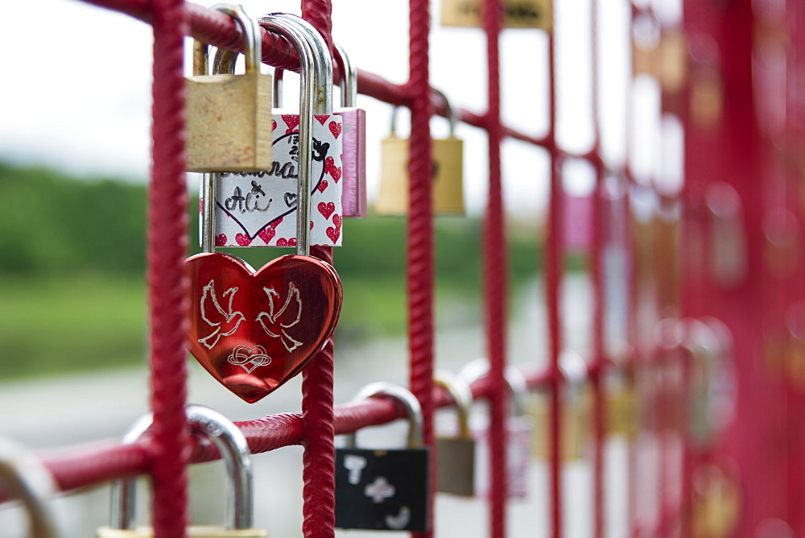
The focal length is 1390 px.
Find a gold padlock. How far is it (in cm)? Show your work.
Location: (441, 172)
Edge pixels: (375, 204), (462, 148)
Apparent span = √((462 − 375)² + (204 − 148)²) = 103 px
True span ≈ 4.2 cm
Depth = focal length × true span ÷ apparent span = 1390 × 4.2 ÷ 103 = 56.7 cm
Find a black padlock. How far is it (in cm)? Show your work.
Location: (384, 476)
Edge pixels: (376, 529), (398, 386)
Apparent span = √((398 − 376)² + (529 − 386)²) = 145 px
True span ≈ 5.2 cm
Depth = focal length × true span ÷ apparent span = 1390 × 5.2 ÷ 145 = 49.8 cm
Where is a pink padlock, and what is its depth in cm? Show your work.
Location: (352, 140)
Edge pixels: (336, 43), (357, 216)
Apparent span = √((357 − 336)² + (216 − 43)²) = 174 px
True span ≈ 5.6 cm
Depth = focal length × true span ÷ apparent span = 1390 × 5.6 ÷ 174 = 44.7 cm
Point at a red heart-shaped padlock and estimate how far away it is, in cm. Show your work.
Location: (259, 317)
Edge pixels: (188, 337), (340, 296)
Apparent span = √((340 − 188)² + (337 − 296)²) = 157 px
True span ≈ 4.7 cm
Depth = focal length × true span ÷ apparent span = 1390 × 4.7 ÷ 157 = 41.6 cm
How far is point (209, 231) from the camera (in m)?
0.433
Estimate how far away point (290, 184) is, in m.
0.437
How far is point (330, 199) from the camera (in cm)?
43.8
